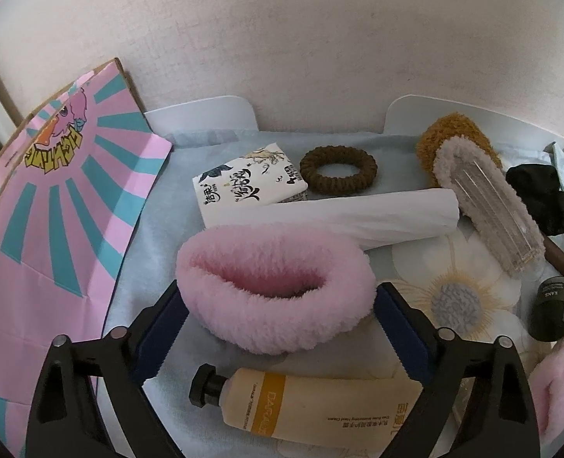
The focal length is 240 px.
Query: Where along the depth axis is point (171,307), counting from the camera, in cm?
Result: About 8.6 cm.
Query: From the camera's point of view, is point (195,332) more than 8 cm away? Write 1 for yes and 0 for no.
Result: 1
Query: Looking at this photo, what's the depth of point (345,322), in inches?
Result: About 3.2 in.
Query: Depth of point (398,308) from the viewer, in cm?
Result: About 8.1 cm.
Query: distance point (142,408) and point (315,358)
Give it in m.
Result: About 0.086 m.
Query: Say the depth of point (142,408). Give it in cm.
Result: About 3.9 cm.
